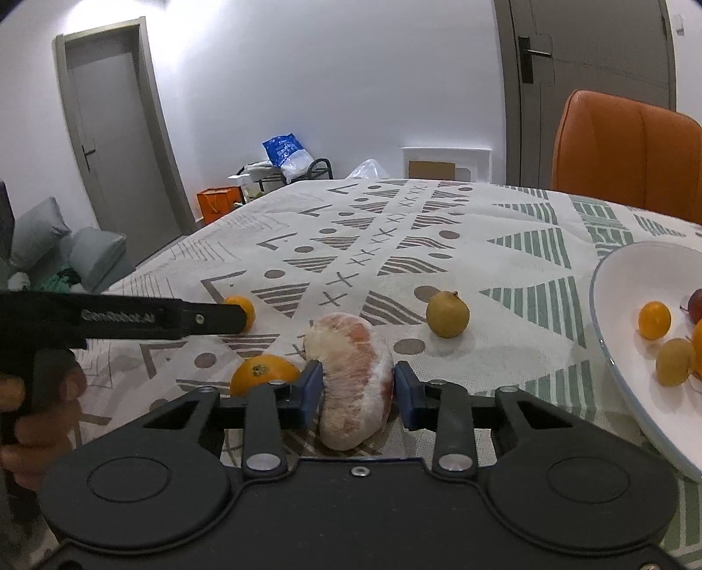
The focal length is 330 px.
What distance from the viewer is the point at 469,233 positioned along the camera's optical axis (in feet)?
0.907

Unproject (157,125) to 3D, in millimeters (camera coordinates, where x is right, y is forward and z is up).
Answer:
(-1561, 1928, 1269)

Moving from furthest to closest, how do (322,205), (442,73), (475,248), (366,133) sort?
(366,133), (442,73), (322,205), (475,248)

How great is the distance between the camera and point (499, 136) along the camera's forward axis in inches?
50.92

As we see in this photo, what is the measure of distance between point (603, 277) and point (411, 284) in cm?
12.6

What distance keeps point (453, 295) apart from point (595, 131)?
1.752 ft

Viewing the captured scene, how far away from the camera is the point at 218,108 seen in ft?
6.118

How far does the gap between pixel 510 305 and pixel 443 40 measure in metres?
1.506

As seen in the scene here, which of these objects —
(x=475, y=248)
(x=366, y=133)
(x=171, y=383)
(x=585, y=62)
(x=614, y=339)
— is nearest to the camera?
(x=614, y=339)

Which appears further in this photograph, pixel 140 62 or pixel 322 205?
pixel 140 62

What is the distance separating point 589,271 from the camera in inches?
8.12

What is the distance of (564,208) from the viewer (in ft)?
0.996

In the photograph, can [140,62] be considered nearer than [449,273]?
No

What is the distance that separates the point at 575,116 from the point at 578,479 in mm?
626

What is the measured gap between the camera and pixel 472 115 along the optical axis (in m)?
1.296

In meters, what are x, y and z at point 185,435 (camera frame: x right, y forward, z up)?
(-0.040, 0.062, -0.033)

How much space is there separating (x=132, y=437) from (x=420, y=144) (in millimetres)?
1664

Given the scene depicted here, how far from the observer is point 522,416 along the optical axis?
2.78 inches

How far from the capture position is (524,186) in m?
1.355

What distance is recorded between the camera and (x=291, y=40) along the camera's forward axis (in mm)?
1406

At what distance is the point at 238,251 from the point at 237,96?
6.554ft

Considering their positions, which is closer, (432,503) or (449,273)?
(432,503)

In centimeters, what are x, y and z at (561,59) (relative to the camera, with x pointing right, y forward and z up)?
(86.1, 93.6, 98.8)
